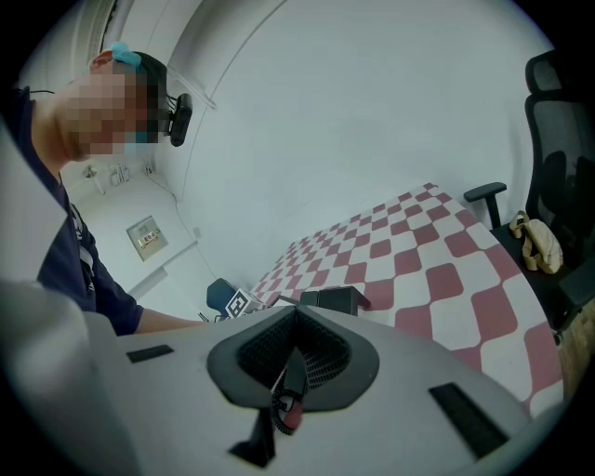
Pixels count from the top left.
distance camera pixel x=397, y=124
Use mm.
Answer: 448 mm
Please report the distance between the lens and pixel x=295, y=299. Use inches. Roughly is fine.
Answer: 18 in
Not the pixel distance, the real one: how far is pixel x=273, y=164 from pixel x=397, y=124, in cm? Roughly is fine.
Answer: 72 cm
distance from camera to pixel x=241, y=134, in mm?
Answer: 813 mm
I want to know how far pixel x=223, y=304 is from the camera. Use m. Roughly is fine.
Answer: 1.59 m
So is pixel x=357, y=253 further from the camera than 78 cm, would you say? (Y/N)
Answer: N
